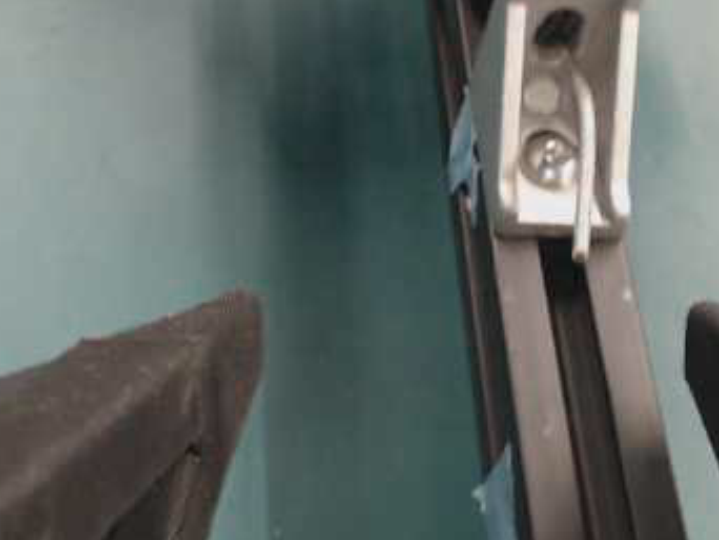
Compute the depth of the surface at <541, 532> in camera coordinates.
Around 15.6 centimeters.
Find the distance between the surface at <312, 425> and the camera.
Around 20.1 centimeters.
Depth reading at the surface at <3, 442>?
Around 11.2 centimeters.
